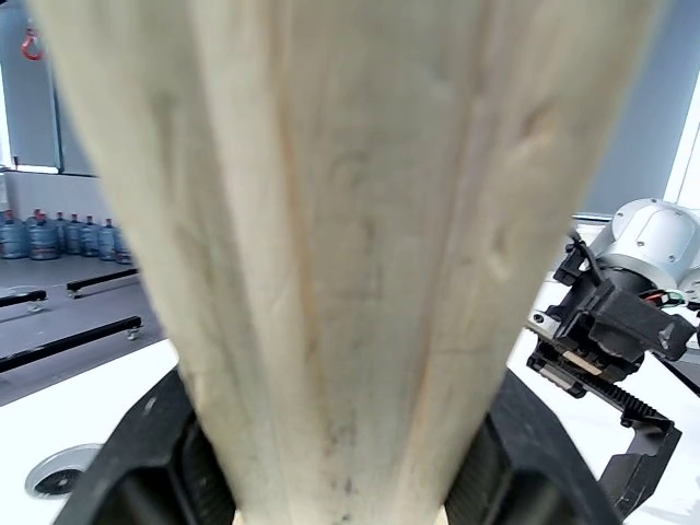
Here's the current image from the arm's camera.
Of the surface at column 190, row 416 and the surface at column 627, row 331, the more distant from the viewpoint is the surface at column 627, row 331.
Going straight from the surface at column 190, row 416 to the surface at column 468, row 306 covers 6 cm.
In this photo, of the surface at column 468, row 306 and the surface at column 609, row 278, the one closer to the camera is the surface at column 468, row 306.
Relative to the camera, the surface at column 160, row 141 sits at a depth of 7 cm.
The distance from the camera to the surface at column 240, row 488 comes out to 7 cm.
